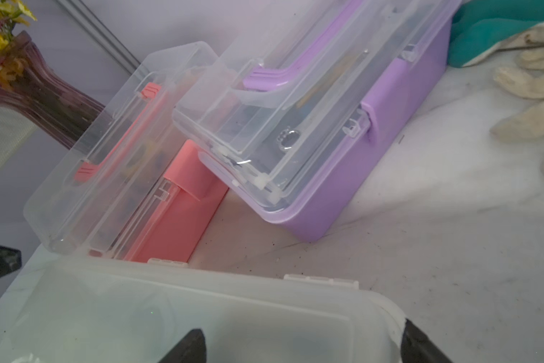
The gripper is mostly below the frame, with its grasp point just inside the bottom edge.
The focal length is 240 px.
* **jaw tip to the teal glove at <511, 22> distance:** 330 millimetres
